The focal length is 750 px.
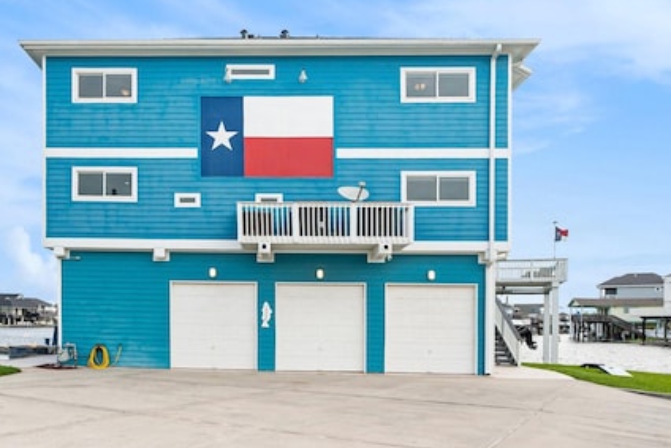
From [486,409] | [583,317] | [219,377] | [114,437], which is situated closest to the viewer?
[114,437]

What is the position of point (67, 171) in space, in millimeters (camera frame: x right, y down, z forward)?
(-7083, -1378, 19405)

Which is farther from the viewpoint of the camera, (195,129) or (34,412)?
(195,129)

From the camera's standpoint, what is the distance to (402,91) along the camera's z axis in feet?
65.2

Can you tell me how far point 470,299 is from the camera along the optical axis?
65.5 ft

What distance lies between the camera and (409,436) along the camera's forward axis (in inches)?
397

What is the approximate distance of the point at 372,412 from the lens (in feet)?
40.4

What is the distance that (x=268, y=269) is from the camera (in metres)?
19.6

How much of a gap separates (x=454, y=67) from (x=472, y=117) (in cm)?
141

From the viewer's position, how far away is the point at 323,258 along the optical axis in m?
19.8

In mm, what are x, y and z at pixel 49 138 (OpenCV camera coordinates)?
(-7576, -2266, 19424)

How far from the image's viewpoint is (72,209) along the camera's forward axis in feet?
63.6

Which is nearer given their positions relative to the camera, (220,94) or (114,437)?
(114,437)

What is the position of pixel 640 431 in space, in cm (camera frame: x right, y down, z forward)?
(454, 309, 1183)

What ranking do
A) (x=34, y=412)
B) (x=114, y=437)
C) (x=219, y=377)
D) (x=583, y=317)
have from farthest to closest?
(x=583, y=317) > (x=219, y=377) > (x=34, y=412) > (x=114, y=437)

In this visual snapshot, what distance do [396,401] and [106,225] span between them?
9530 mm

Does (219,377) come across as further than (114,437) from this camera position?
Yes

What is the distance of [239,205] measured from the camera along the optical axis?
61.5 ft

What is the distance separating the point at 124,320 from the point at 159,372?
2.01 m

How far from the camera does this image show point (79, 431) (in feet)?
31.0

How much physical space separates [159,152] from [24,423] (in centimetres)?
1061

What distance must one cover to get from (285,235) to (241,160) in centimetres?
238

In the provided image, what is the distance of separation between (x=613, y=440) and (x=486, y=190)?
9.71 metres
